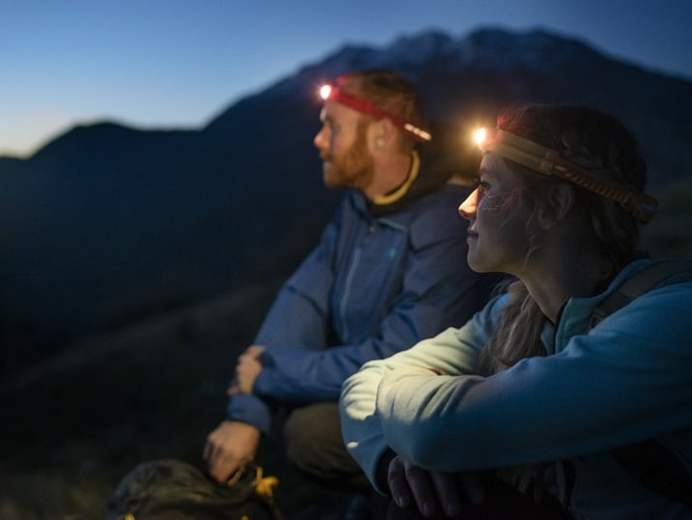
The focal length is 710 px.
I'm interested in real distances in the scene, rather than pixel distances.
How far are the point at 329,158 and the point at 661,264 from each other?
205cm

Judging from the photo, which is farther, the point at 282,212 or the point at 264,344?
the point at 282,212

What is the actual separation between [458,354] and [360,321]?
111 cm

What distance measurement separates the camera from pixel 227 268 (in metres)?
53.0

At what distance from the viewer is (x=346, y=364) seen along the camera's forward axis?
9.03 ft

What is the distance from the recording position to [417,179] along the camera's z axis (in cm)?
303

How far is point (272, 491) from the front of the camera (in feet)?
8.87

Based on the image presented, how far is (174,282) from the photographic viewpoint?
1244 inches

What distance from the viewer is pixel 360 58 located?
74.7 meters

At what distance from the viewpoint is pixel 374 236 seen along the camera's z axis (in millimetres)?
3023

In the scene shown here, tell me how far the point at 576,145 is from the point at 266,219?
2542 inches

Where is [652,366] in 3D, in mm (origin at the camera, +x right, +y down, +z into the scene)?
(519, 181, 1204)

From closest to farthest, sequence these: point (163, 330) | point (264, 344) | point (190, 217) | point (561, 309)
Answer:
point (561, 309)
point (264, 344)
point (163, 330)
point (190, 217)

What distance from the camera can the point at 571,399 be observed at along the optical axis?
124cm

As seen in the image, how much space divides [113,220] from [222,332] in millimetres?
69777

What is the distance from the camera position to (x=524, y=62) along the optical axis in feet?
229

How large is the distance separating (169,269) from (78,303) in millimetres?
8615

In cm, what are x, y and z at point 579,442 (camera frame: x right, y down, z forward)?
(41, 32, 125)

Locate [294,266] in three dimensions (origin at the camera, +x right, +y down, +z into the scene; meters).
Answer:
(-1.35, 0.18, 18.63)

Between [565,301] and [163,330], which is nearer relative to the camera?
[565,301]

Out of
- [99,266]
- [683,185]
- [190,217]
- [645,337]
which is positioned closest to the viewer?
[645,337]

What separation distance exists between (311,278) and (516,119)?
1.80 m

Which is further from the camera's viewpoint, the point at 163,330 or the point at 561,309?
the point at 163,330
